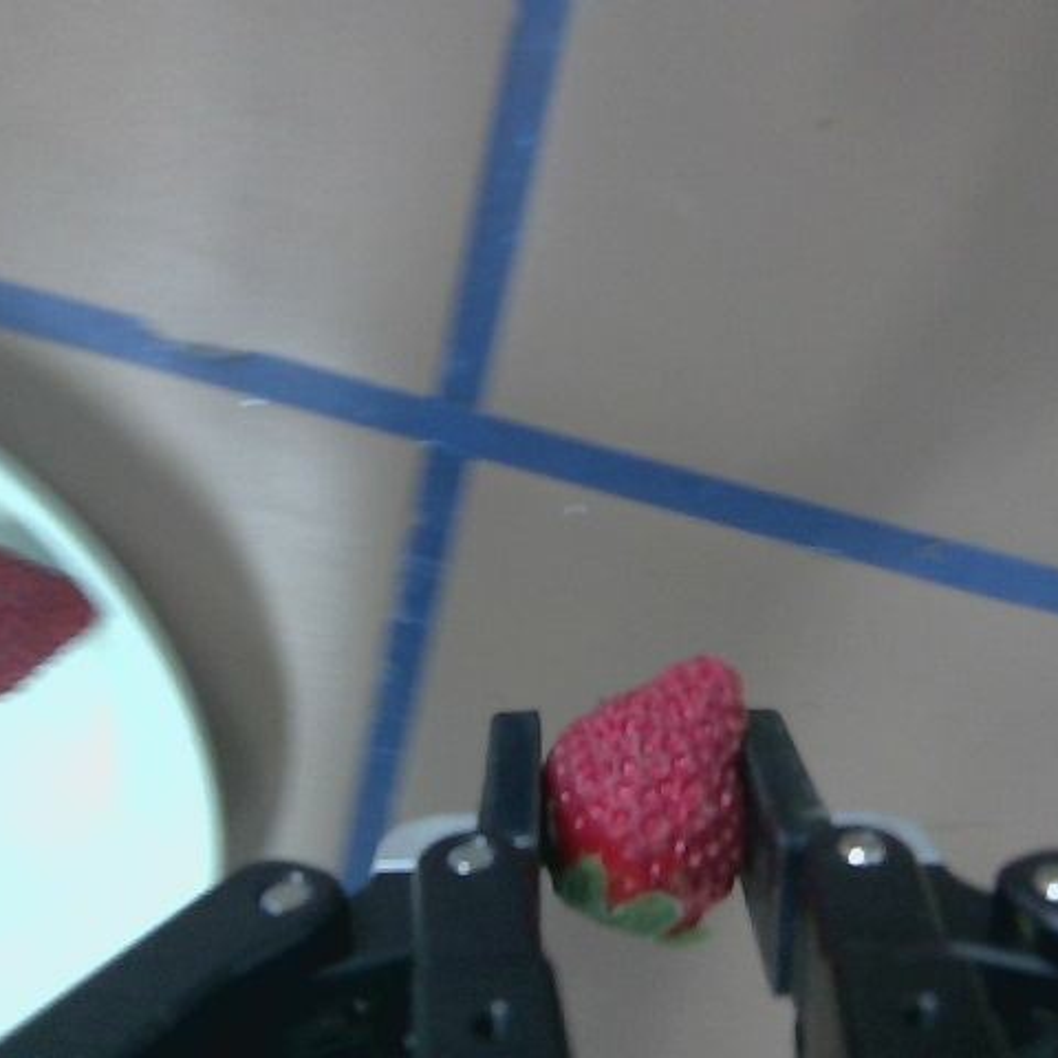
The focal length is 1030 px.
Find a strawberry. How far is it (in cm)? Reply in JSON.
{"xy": [642, 776], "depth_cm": 13.1}
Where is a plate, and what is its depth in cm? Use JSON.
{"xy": [25, 827], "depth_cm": 23.6}
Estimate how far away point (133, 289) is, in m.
0.201
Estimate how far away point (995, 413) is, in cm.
20.4
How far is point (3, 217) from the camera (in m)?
0.198
